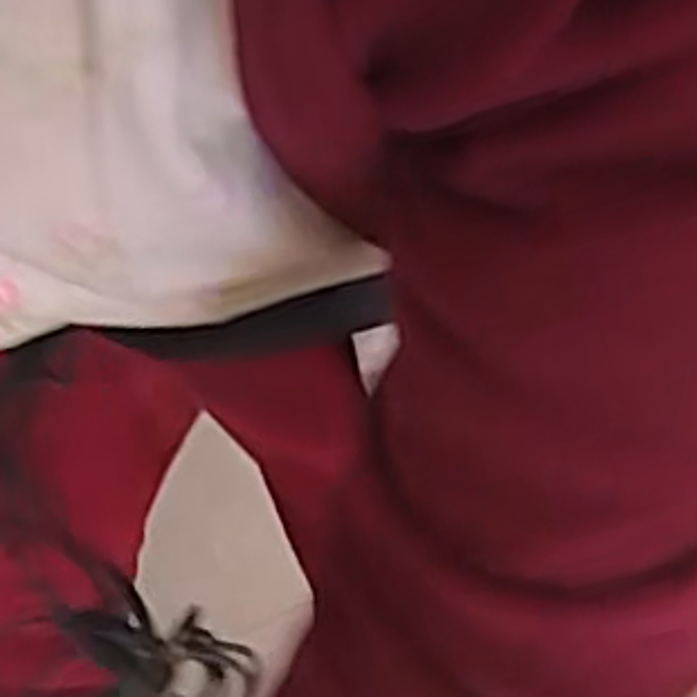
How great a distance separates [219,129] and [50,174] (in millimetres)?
37

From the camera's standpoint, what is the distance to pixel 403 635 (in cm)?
31.1

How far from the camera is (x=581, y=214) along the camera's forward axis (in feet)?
0.685

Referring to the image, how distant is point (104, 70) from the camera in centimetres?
23.1

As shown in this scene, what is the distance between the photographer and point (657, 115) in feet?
0.636

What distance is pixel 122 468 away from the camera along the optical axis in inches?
28.65

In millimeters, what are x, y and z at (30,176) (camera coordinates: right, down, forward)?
(-64, -34, 267)

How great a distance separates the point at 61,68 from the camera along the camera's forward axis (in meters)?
0.237

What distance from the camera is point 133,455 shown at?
2.371 ft

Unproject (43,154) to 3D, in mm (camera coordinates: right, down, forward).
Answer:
(-60, -38, 259)

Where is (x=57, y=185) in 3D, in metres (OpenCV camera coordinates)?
(-0.059, -0.032, 0.265)

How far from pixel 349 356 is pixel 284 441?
51 millimetres

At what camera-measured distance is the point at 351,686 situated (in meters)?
0.327

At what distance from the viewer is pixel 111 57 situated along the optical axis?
228 millimetres

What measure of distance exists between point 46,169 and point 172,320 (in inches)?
3.91
